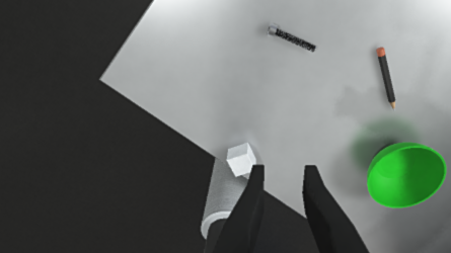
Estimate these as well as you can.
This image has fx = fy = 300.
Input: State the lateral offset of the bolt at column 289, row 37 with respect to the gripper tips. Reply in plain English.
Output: Maybe 1.8 cm to the right.
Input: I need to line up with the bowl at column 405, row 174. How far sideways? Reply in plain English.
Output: Around 22.4 cm to the right.
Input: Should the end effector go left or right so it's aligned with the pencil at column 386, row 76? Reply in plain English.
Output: Going by the photo, right.
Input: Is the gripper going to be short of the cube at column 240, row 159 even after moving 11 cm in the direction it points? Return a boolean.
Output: True
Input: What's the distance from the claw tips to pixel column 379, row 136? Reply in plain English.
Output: I estimate 35.0 cm.
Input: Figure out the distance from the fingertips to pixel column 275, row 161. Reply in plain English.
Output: roughly 32.4 cm
